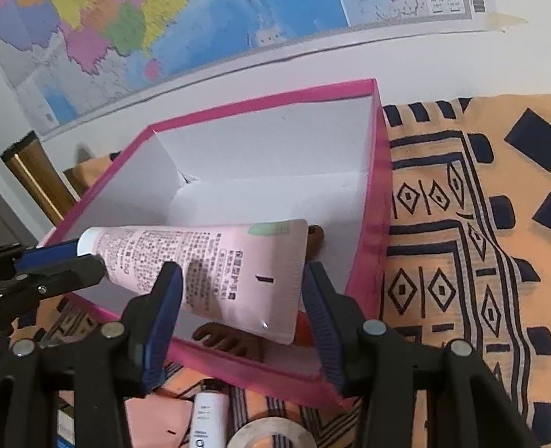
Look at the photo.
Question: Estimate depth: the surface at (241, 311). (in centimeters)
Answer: ~12.6 cm.

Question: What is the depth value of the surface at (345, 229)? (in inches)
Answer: ~11.2 in.

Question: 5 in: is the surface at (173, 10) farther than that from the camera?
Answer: Yes.

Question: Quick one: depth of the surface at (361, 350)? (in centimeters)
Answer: ~7.8 cm.

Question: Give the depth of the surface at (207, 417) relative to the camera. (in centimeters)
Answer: ~17.9 cm.

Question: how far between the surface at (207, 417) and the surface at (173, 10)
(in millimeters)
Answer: ~414 mm.

